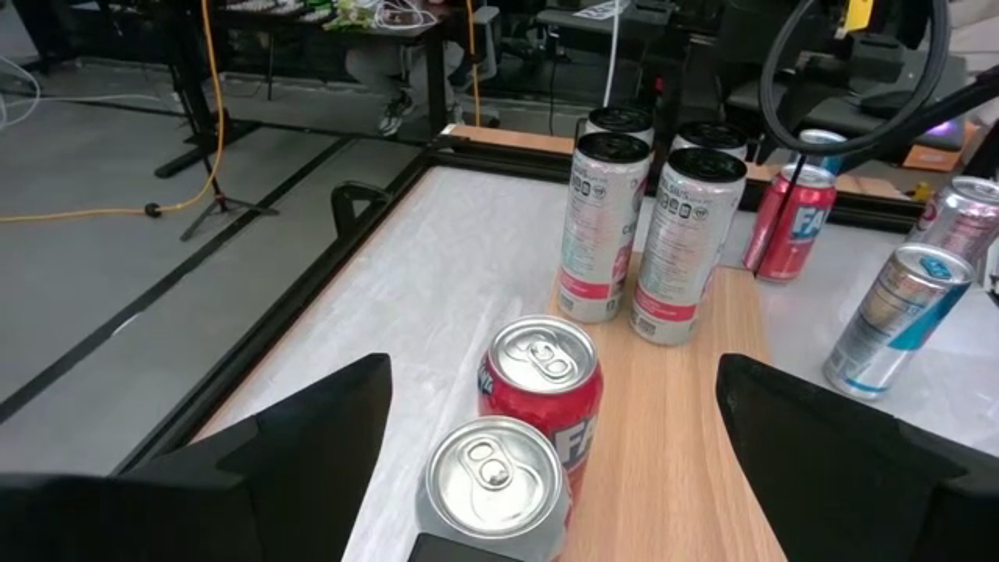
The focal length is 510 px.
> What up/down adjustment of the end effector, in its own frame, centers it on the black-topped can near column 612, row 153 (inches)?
0.8 inches up.
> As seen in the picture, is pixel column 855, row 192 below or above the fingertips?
Above.
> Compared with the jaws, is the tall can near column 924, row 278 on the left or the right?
Right.
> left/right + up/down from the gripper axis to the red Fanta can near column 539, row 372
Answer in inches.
0.3 inches right / 2.7 inches down.
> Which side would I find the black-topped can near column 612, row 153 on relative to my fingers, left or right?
Right.
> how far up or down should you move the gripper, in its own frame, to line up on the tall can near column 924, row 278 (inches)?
2.6 inches down.
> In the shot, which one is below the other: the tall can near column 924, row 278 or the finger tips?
The finger tips.
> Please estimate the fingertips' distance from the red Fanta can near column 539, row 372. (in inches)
5.4 inches.
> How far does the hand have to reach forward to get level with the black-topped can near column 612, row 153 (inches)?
11.0 inches.
